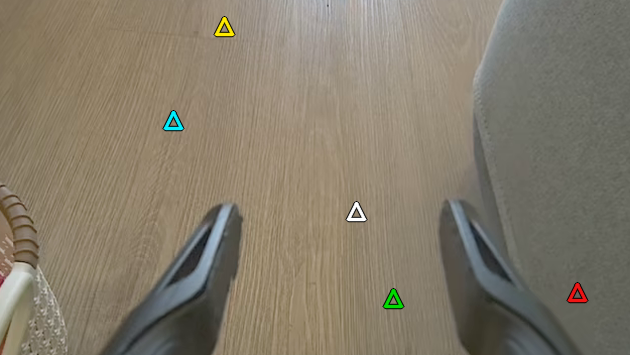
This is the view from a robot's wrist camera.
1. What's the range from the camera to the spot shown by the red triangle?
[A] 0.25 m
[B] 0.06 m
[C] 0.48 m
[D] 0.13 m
A
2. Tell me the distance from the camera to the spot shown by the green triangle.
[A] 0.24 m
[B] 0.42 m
B
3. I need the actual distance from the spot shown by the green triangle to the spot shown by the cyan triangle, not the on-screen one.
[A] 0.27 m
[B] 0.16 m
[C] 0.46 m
A
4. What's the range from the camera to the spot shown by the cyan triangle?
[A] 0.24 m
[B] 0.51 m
B
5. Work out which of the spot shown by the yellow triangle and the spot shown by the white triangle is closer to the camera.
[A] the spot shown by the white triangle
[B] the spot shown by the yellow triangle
A
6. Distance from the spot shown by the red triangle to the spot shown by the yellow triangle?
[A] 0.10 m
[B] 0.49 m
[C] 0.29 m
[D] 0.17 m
B
